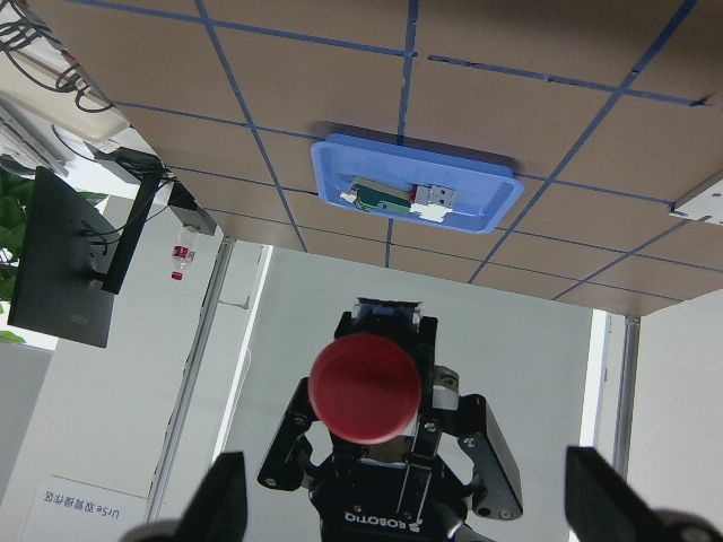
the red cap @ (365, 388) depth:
7.4 inches
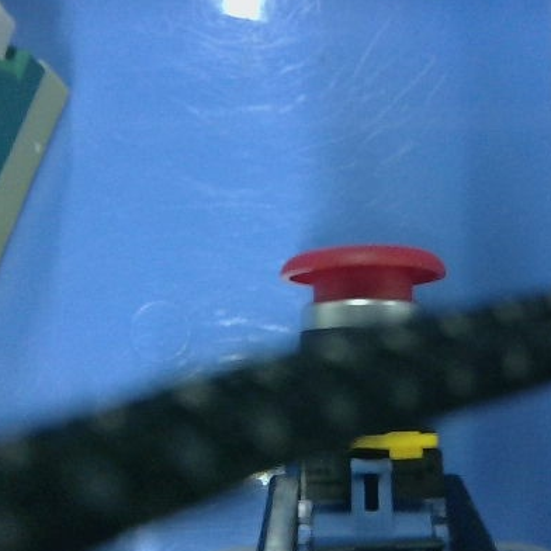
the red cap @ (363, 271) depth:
5.3 inches
